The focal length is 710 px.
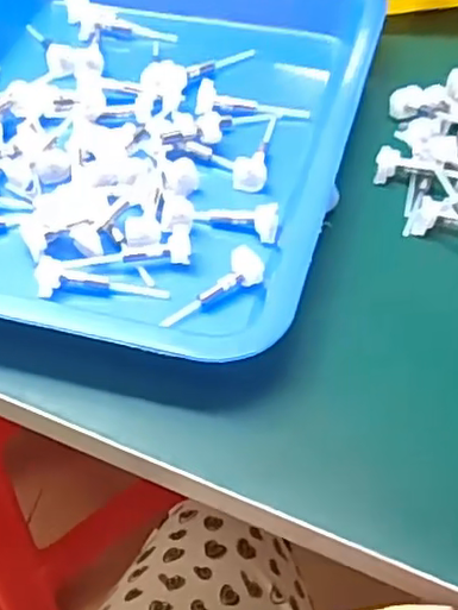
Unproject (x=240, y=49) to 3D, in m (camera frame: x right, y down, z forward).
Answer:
(0.005, -0.161, 0.518)

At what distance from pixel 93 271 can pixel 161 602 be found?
26.1cm

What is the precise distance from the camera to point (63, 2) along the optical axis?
538mm

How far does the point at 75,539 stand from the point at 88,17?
63.0 cm

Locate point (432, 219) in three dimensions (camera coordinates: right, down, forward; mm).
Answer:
(106, -40, 405)

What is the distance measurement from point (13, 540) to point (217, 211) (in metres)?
0.54

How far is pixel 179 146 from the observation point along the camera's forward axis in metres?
0.43

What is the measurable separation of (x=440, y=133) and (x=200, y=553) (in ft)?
1.09

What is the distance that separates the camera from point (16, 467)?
3.330 feet

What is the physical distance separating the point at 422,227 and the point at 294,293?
10.5 centimetres

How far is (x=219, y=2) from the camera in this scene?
1.786 feet

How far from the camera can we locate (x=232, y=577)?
0.52m

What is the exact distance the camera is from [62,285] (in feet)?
1.21

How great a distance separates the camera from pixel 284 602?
0.53 m

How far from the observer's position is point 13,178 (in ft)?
1.38

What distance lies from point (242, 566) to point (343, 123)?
32.2 centimetres

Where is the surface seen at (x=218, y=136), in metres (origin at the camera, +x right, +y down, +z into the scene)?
(-0.008, -0.092, 0.439)

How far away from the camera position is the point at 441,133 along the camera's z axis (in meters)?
0.45
